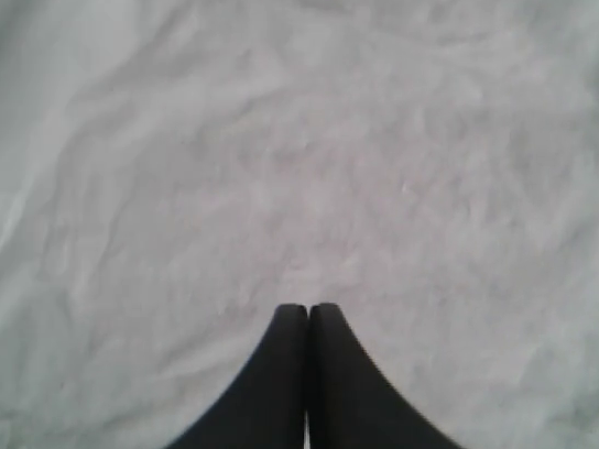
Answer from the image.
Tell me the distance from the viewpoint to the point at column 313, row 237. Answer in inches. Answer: 10
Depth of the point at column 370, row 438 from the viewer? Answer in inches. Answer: 3
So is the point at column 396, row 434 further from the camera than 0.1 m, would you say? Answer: No
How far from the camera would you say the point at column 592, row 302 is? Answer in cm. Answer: 22
